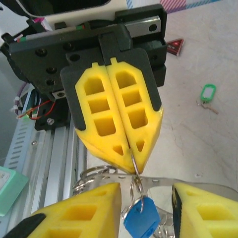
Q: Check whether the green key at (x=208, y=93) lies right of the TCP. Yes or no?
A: Yes
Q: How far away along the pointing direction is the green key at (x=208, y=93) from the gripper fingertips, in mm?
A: Around 277 mm forward.
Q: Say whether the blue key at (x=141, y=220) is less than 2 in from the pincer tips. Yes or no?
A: Yes
